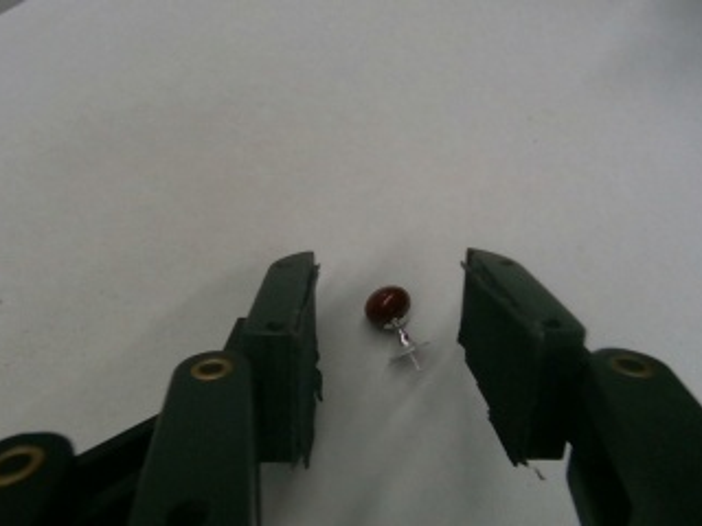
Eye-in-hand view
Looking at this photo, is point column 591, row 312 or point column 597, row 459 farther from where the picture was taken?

point column 591, row 312

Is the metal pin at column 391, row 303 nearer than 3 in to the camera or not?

No.

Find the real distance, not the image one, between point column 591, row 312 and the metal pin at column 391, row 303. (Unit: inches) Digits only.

2.2

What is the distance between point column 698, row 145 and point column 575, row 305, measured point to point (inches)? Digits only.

3.2

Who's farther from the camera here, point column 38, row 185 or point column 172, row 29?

point column 172, row 29

